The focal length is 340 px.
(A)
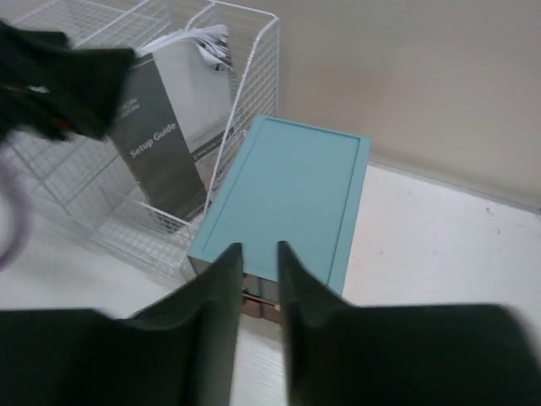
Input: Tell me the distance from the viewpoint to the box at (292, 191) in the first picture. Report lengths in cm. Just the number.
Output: 39.6
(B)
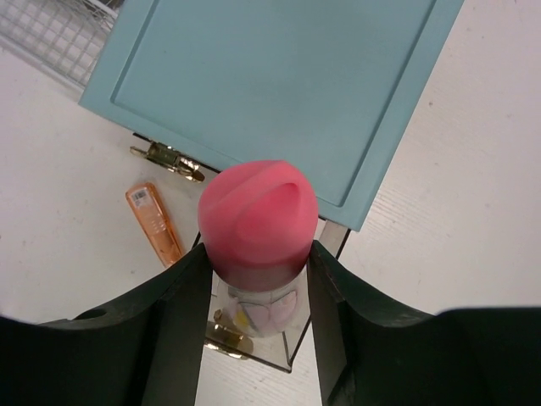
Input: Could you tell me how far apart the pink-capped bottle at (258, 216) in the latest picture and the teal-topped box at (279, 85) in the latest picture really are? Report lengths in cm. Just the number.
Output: 9.1
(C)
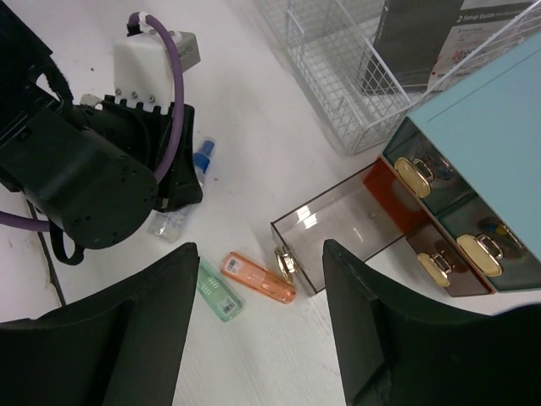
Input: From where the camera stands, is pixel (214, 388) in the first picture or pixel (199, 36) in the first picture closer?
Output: pixel (214, 388) in the first picture
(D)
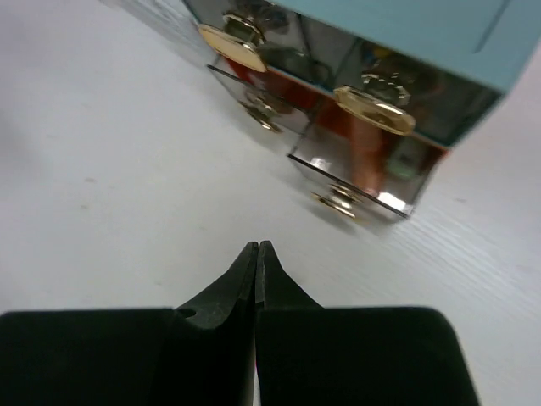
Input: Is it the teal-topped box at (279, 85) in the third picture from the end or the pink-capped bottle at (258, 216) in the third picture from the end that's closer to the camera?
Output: pink-capped bottle
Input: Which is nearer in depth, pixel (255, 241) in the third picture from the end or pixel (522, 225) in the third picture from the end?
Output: pixel (255, 241) in the third picture from the end
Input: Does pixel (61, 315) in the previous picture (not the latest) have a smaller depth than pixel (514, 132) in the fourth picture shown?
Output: Yes
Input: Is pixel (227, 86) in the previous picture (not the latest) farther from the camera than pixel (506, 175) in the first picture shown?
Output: No
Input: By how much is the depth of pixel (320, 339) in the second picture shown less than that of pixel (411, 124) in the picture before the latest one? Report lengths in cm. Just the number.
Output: 15.6
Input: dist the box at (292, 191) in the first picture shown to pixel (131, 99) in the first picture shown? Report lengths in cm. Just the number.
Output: 20.9
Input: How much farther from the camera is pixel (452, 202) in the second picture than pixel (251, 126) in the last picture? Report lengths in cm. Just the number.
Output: 4.6
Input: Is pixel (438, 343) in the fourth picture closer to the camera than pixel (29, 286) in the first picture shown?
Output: Yes
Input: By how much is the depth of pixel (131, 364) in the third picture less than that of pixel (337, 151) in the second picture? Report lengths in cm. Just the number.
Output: 10.1
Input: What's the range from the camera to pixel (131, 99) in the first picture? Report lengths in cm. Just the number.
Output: 37.6
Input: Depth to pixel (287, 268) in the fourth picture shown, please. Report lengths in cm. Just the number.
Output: 26.6
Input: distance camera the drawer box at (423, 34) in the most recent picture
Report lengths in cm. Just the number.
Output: 11.7
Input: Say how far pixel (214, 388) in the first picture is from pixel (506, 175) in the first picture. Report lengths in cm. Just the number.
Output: 64.1
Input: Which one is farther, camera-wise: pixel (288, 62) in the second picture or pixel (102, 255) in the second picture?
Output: pixel (102, 255) in the second picture
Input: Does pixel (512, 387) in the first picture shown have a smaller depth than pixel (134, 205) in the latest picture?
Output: Yes
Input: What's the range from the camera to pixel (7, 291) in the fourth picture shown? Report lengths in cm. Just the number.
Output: 33.5
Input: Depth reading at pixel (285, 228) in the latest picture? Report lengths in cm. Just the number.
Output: 27.1
